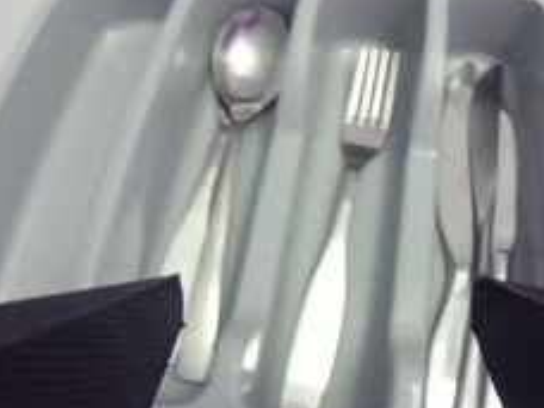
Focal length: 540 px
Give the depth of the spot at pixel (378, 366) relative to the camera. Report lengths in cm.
About 20.9 centimetres
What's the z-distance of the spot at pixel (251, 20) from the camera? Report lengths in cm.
About 28.8 centimetres
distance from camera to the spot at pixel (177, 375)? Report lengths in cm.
About 23.4 centimetres
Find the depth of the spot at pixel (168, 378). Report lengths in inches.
About 9.3 inches
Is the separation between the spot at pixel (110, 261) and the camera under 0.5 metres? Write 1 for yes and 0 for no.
1
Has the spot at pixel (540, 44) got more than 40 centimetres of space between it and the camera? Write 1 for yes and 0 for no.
0
